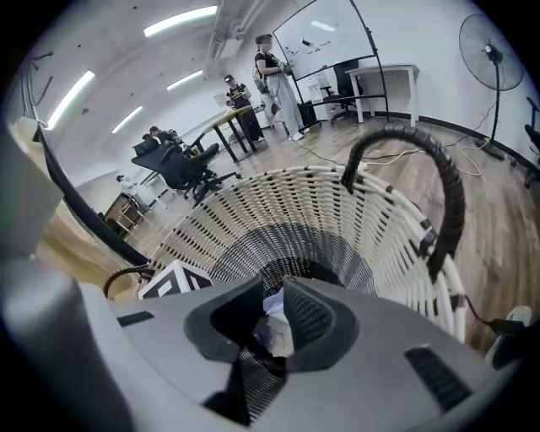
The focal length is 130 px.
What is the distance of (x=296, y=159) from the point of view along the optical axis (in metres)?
1.217

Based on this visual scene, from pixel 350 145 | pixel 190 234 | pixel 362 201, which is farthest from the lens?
pixel 350 145

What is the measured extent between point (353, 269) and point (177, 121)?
6.333 meters

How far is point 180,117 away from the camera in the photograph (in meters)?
3.542

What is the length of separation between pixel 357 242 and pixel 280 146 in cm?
194.2

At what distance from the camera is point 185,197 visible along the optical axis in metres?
1.899

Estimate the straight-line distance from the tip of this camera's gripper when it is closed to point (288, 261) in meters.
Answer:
0.317

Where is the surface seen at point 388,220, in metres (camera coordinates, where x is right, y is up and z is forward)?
(0.104, -0.006, 0.094)

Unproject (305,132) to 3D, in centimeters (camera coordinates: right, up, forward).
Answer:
(50.3, 133.1, 182.7)

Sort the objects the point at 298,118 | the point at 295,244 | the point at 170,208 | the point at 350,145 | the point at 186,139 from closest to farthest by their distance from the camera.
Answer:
the point at 295,244 < the point at 350,145 < the point at 298,118 < the point at 170,208 < the point at 186,139

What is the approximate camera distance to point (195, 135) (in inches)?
168.54

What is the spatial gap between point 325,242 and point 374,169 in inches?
30.07

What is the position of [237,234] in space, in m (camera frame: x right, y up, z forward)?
(-0.096, -0.051, 0.323)

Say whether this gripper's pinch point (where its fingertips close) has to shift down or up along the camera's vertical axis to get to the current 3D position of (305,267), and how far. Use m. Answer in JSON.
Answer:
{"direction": "down", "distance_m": 0.119}

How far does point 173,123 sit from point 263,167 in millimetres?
5220

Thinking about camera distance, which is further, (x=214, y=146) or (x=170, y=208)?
(x=170, y=208)

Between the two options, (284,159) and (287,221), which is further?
(284,159)

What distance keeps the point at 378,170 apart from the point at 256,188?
0.837m

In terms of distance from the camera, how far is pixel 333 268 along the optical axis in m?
0.294

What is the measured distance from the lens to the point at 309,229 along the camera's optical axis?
0.901 ft

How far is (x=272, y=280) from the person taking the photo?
431 millimetres

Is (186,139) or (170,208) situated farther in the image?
(186,139)

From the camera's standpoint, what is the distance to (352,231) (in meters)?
0.173

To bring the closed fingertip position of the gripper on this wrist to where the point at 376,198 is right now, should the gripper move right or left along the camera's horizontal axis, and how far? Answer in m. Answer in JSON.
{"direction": "right", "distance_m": 0.103}

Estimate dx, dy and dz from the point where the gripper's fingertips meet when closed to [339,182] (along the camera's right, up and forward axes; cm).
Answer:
(8.6, 9.2, 3.8)

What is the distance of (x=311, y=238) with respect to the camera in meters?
0.289

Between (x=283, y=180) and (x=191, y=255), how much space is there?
254mm
